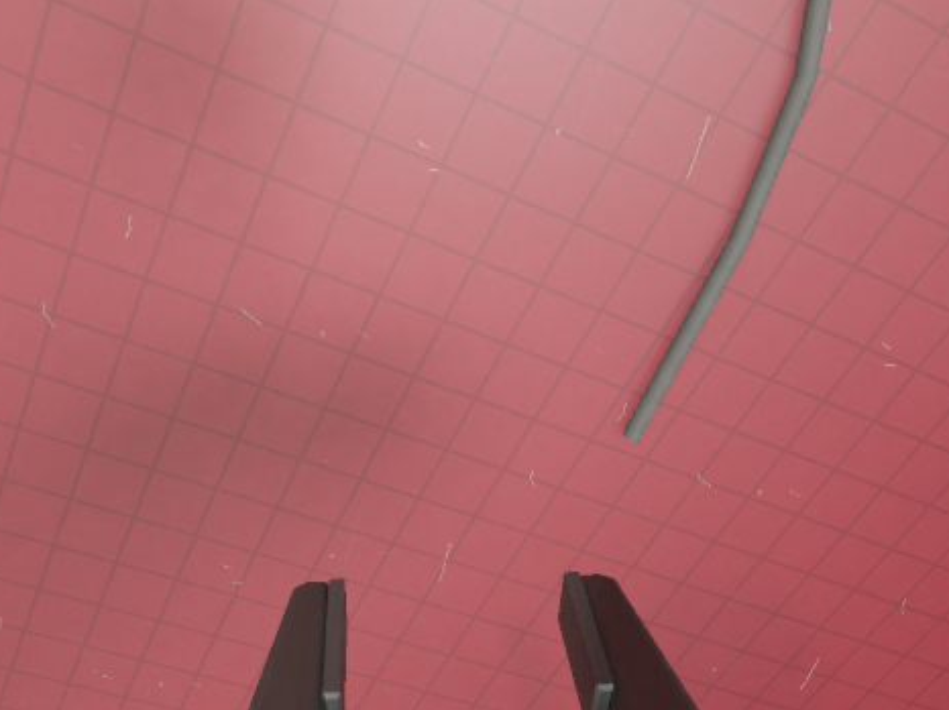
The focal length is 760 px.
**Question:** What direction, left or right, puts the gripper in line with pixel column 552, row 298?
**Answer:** Right, judging by the image.

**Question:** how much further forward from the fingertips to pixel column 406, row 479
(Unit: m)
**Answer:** 0.109 m more.

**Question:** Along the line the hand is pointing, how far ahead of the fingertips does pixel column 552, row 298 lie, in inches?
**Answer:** Looks like 4.4 in.

